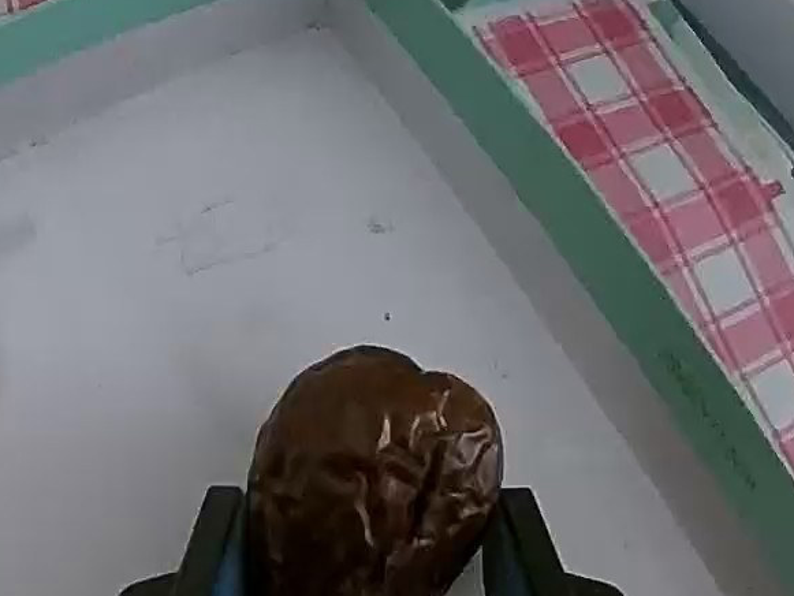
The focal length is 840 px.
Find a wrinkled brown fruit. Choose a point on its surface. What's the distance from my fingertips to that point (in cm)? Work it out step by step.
Where the fingertips would meet: pixel (367, 529), depth ≈ 12.9 cm
Wrinkled brown fruit: pixel (366, 536), depth ≈ 10.1 cm
Forward = object depth - fingertip depth = 10.1 - 12.9 = -2.8 cm
Right of the fingertips ≈ 0.0 cm
Down from the fingertips ≈ -0.7 cm
Total distance = √(forward² + right² + down²) = √((-2.8)² + 0.0² + (-0.7)²) = 2.9 cm
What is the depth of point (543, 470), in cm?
13.7
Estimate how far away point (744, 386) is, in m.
0.15
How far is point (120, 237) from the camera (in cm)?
14.8
